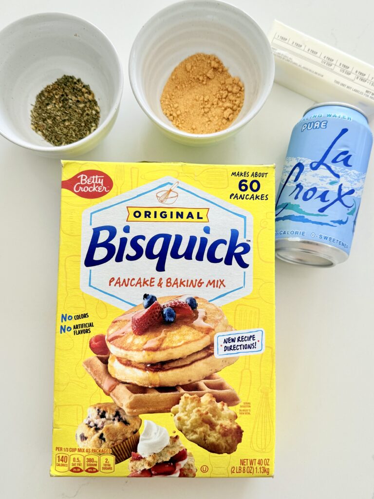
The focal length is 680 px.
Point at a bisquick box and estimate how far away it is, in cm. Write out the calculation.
Position in the image: (165, 320)
Opposite edges: (160, 475), (167, 163)
Size in the image = sqrt((167 - 160)**2 + (475 - 163)**2) = 312 px
Actual size ~ 24.0 cm
Depth = focal length * actual size / size in the image = 680 * 24.0 / 312 = 52.3 cm
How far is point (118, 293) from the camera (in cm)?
52.4
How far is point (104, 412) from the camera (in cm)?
51.7
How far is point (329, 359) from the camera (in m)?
0.591
